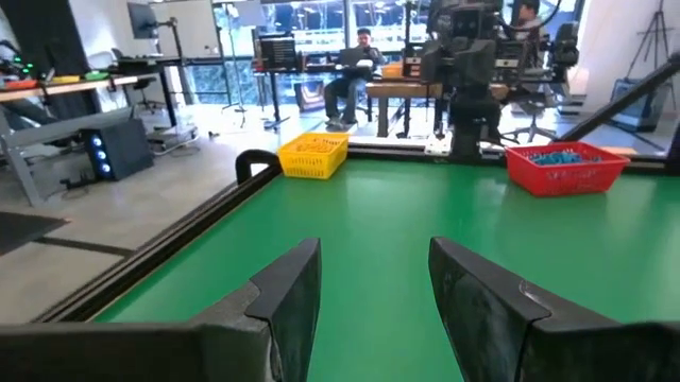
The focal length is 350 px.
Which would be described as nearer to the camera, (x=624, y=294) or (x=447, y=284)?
(x=447, y=284)

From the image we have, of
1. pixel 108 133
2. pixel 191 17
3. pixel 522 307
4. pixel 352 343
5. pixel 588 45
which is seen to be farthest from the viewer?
pixel 191 17

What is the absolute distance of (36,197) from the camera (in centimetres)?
260.5

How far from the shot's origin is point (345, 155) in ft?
2.499

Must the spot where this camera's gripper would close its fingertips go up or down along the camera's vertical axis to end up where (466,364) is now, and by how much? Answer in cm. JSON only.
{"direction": "down", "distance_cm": 2.2}

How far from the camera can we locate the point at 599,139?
3347 millimetres

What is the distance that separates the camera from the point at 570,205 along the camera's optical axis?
0.521m

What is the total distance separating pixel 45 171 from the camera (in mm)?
2804

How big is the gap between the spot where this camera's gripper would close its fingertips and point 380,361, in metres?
0.212

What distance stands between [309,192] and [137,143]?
314.7 centimetres

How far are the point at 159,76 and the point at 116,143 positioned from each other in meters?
1.165

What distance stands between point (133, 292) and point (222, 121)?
448.3cm

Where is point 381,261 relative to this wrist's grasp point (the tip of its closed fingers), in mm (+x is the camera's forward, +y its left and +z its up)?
(301, -36, -61)

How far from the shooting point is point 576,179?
535mm

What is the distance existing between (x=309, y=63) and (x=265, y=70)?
521 mm

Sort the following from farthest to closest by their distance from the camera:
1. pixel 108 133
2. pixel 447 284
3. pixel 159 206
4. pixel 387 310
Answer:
pixel 108 133, pixel 159 206, pixel 387 310, pixel 447 284

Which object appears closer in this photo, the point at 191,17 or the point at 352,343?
the point at 352,343

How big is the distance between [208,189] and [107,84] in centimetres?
136.0

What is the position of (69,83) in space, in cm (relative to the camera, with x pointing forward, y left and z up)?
(279.0, 224.4, 91.3)

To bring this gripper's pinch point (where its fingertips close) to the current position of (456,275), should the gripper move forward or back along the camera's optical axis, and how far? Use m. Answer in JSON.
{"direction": "back", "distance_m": 0.024}

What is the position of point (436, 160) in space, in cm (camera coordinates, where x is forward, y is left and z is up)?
(71.5, -19.3, 7.0)

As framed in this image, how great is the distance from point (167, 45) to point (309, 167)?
406.9cm

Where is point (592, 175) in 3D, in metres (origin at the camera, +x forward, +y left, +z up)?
(0.532, -0.388, 0.029)

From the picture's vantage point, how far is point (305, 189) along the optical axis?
0.623 meters

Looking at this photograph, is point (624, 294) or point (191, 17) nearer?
point (624, 294)

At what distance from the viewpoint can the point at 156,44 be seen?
3736mm

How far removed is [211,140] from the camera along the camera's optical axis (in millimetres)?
4074
